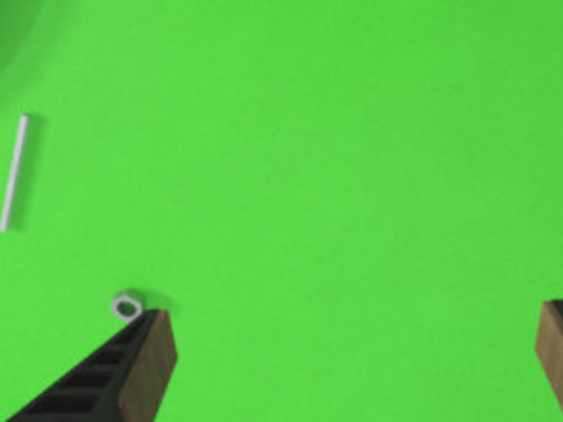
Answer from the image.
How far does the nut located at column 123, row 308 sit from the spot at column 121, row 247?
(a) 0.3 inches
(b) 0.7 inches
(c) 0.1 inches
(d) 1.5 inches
d

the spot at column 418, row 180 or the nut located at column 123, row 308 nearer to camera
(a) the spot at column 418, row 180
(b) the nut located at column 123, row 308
a

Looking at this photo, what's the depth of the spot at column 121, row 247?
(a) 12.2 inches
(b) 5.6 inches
a

